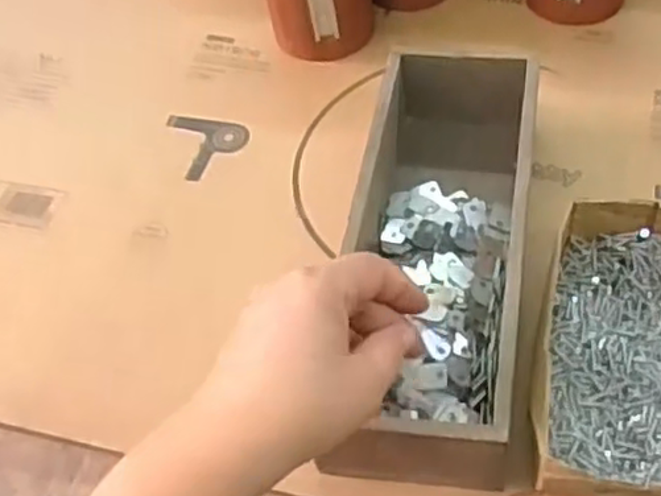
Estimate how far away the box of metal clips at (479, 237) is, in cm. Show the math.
Opposite edges: (452, 55), (411, 481)
Physical span ≈ 25.5 cm
Span in pixels = √((452 − 411)² + (481 − 55)²) = 428 px
Focal length ≈ 820 px
Depth = focal length × physical span / span in pixels = 820 × 25.5 / 428 = 48.9 cm
